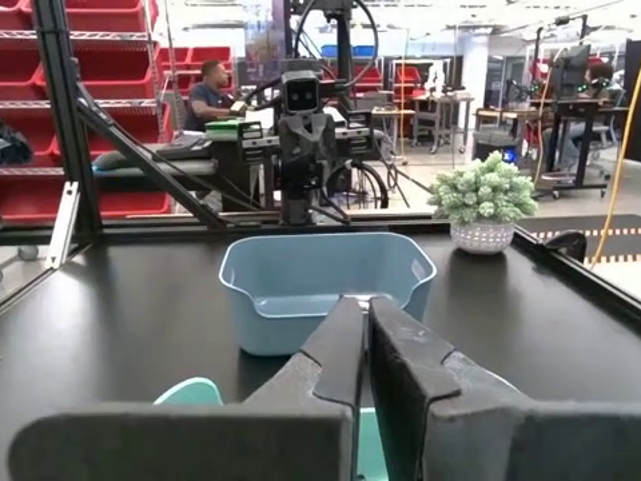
In this photo, of the point at column 476, row 199 and the point at column 600, row 70, the more distant one is the point at column 600, row 70.
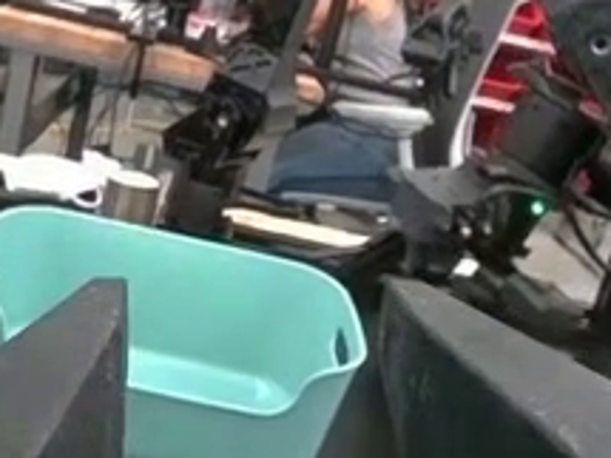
In this photo, of the point at column 75, row 243 and the point at column 260, row 214, the more distant one is the point at column 260, row 214.
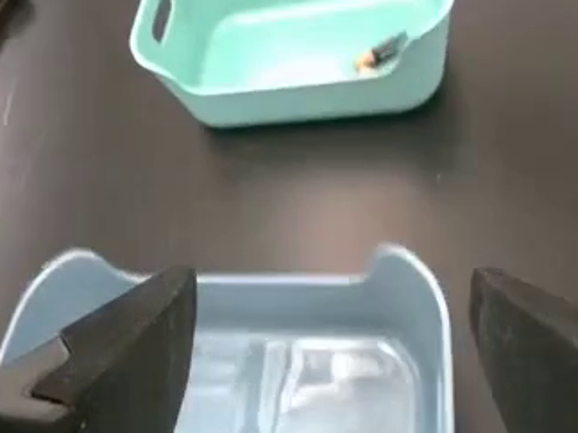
In this photo, of the point at column 176, row 339 and the point at column 349, row 33, the more distant one is the point at column 349, row 33.
